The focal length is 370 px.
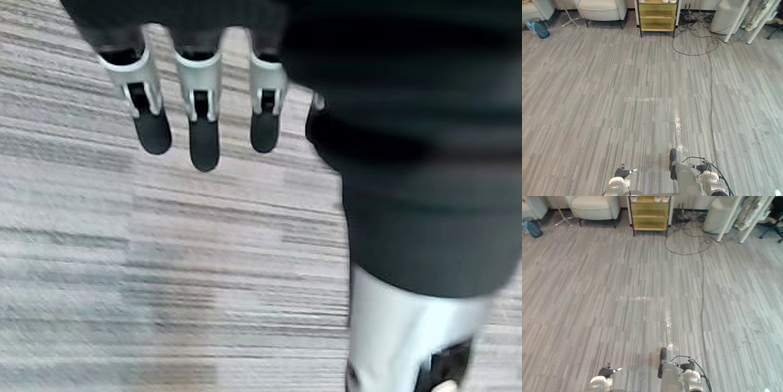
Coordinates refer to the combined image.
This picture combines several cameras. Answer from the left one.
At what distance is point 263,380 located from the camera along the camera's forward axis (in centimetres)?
54.7

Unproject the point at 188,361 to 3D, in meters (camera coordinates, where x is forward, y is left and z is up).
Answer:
(0.514, 0.106, -0.239)

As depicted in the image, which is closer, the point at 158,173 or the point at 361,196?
the point at 361,196

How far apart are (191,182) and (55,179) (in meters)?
0.188

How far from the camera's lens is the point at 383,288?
72mm

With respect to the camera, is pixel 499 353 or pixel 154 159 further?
pixel 499 353

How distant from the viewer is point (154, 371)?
0.497 meters

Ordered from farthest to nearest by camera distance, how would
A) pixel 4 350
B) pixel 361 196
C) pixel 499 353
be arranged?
pixel 499 353, pixel 4 350, pixel 361 196

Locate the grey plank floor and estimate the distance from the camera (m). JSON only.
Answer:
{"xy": [210, 276], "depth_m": 0.546}

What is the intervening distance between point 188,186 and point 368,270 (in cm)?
50.7

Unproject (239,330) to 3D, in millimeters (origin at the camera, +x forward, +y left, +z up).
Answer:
(547, 33, -203)

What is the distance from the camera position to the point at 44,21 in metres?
0.533

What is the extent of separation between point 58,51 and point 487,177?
610 mm

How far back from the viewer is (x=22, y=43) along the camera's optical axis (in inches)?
20.37

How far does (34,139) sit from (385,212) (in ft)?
1.815

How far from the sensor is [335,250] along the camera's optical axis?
0.632 meters

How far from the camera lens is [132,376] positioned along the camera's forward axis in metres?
0.486

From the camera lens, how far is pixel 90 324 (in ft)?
1.578
